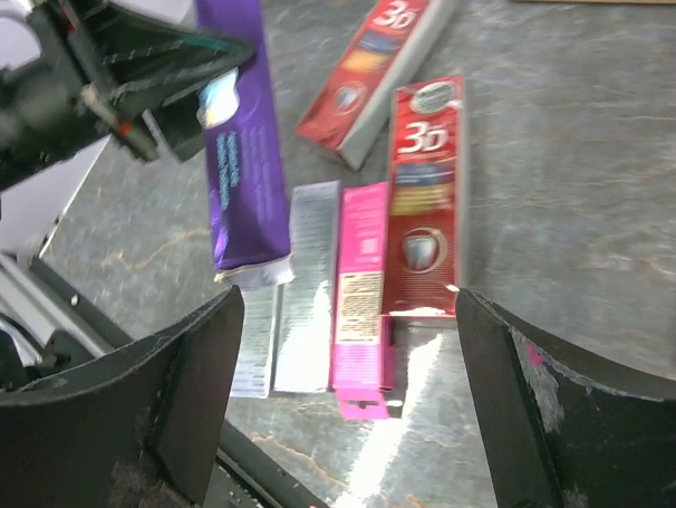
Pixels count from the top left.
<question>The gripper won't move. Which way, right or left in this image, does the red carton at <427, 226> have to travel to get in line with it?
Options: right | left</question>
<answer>left</answer>
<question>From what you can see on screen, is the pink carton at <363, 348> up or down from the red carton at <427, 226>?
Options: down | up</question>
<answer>down</answer>
